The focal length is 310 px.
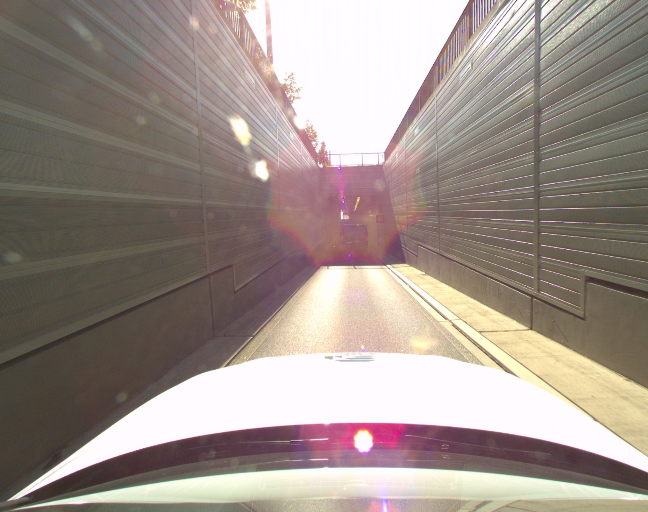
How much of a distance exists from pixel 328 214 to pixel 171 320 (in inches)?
1107

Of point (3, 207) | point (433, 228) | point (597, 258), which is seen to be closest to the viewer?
point (3, 207)

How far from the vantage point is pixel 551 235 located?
3.97m

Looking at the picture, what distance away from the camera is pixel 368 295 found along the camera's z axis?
7.74m

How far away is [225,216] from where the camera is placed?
545cm

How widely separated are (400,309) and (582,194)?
3618 mm

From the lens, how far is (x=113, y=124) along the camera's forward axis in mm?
2903

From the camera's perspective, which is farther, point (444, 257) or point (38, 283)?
point (444, 257)

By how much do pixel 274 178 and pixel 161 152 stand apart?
540cm

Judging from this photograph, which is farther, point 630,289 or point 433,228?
point 433,228

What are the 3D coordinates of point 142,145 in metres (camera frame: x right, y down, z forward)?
(-1.84, -1.12, 3.24)

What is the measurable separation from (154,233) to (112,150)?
0.94 metres

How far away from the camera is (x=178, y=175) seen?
3966 mm

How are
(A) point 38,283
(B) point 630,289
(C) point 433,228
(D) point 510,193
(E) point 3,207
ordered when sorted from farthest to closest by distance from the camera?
(C) point 433,228, (D) point 510,193, (B) point 630,289, (A) point 38,283, (E) point 3,207

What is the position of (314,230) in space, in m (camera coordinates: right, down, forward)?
(-0.53, -1.50, 18.34)

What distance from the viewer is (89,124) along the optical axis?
262 centimetres

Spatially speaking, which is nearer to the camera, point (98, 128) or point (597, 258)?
point (98, 128)

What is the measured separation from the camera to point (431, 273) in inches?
409

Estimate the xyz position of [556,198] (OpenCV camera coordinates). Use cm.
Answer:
(305, -73, 379)

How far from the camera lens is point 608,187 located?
9.78 feet

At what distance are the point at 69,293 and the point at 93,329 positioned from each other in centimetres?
38

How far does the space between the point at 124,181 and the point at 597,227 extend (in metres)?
4.94

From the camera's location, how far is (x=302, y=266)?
13.9 m
